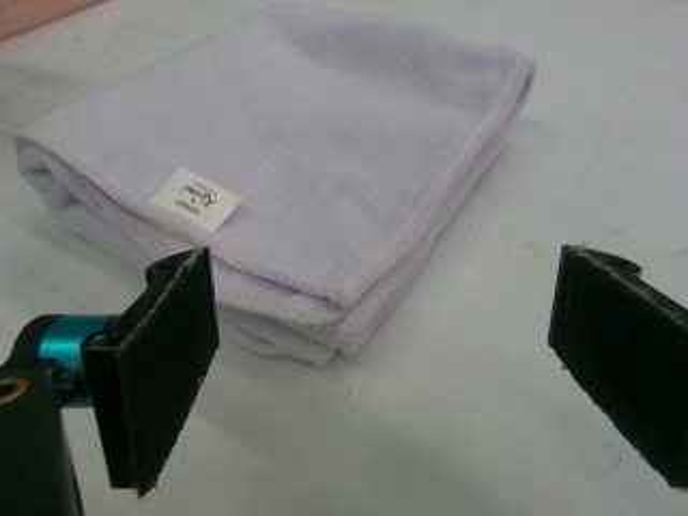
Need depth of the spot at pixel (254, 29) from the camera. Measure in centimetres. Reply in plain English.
I'd estimate 26.1 cm.
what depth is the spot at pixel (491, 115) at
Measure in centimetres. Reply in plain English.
I'd estimate 20.7 cm.
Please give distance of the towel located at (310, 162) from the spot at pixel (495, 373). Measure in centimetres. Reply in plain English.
I get 10.6 cm.
